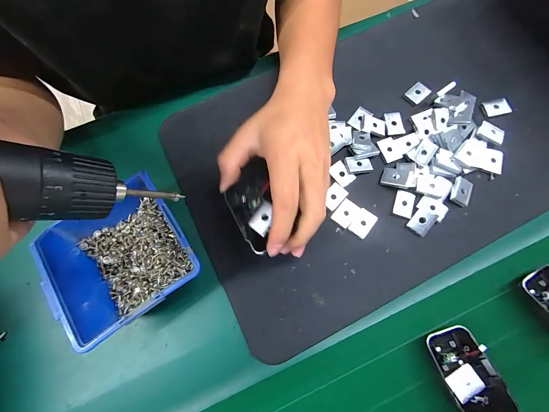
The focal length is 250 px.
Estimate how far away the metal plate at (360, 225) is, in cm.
25.9
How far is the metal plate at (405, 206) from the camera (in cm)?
26.6
